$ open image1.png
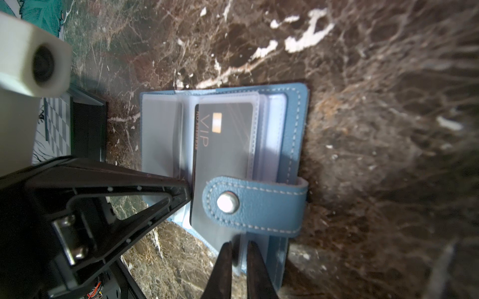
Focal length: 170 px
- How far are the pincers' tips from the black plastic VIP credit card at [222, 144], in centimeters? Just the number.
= 5.7
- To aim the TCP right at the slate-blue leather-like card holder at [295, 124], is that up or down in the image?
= up
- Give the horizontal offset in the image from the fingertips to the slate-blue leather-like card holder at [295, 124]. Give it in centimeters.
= right 2.8
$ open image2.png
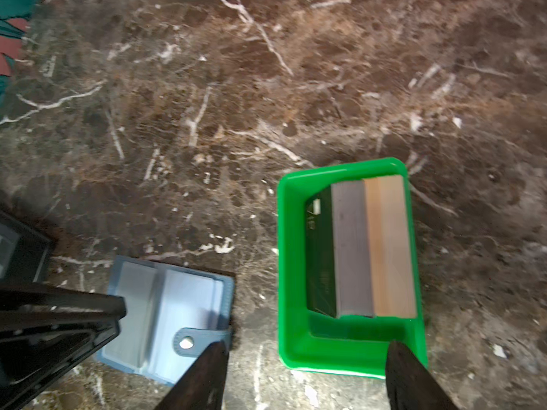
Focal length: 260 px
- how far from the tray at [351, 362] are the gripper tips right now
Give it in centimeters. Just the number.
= 9.3
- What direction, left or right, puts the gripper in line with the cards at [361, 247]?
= right
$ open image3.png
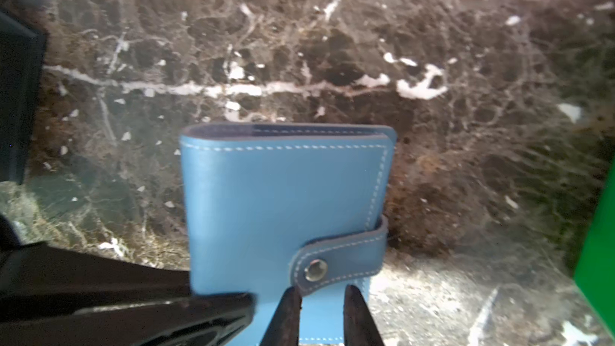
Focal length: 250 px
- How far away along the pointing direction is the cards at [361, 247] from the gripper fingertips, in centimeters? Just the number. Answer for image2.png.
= 8.2
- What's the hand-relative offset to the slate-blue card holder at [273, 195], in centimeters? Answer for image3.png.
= left 1.5, then up 3.7, then forward 1.0
